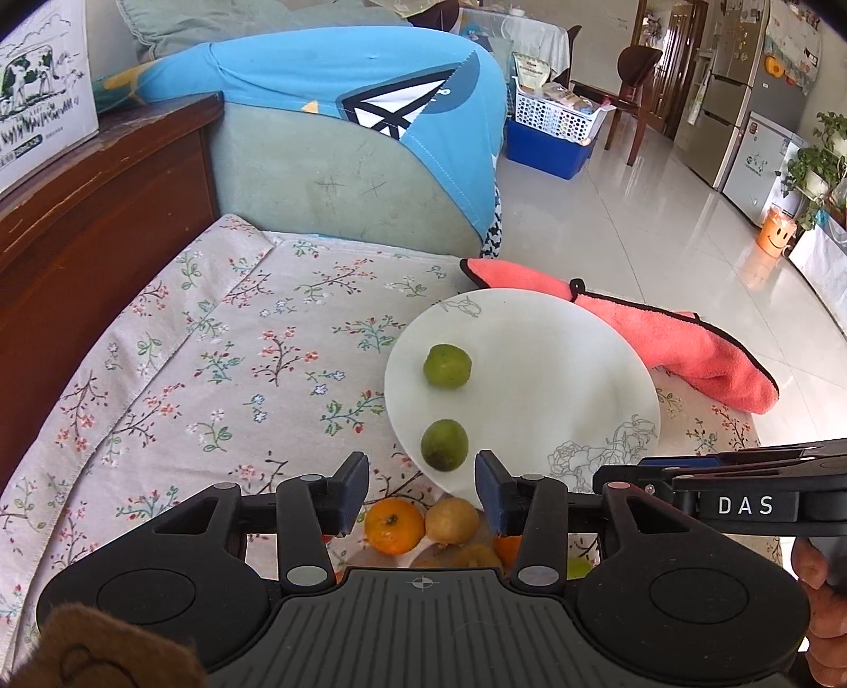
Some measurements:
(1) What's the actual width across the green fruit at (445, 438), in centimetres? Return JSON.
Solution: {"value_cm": 2.8}
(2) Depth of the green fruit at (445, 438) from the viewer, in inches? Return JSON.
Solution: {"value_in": 9.1}
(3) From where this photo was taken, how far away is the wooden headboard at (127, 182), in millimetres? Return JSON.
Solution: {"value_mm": 237}
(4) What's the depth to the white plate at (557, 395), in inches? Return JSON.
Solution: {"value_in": 11.1}
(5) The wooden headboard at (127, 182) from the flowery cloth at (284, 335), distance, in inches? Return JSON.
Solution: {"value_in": 7.9}
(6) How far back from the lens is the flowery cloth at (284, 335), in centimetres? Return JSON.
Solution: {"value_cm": 31.0}
